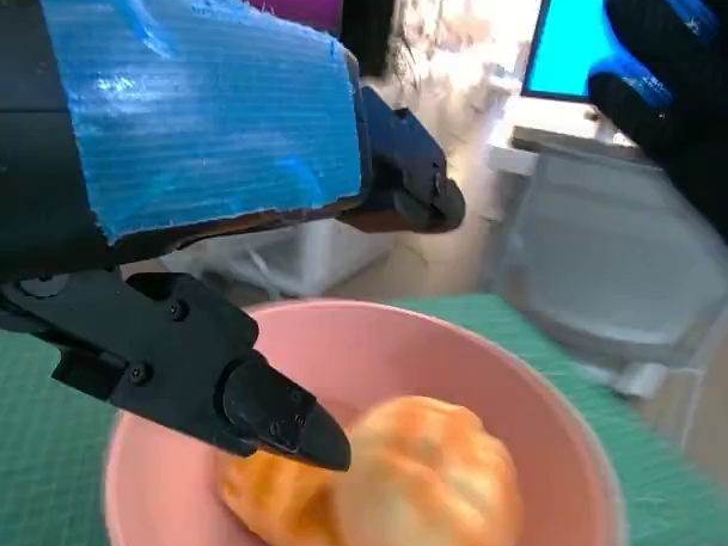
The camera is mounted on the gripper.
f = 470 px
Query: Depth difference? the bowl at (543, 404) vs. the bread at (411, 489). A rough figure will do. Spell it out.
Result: Sixty-five millimetres
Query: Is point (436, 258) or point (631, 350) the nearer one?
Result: Point (631, 350)
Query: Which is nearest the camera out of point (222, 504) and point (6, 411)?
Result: Point (222, 504)
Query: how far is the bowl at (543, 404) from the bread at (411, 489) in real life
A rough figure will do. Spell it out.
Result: Ninety-nine millimetres
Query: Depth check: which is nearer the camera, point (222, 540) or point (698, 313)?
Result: Point (222, 540)
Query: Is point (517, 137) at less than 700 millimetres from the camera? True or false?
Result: False
